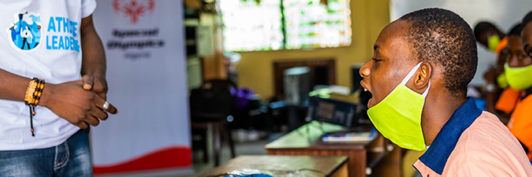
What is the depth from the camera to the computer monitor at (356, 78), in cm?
640.6
